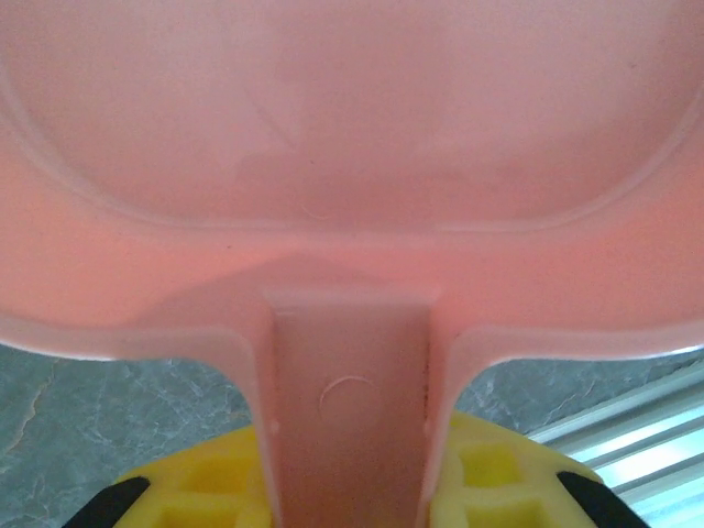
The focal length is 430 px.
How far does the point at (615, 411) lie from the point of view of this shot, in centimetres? 29.8
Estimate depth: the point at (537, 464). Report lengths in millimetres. 64
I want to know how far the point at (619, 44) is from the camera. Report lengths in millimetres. 71
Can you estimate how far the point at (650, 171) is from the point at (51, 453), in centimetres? 33.4
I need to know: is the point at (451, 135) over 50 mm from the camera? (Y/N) Y
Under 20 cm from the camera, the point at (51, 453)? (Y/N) N
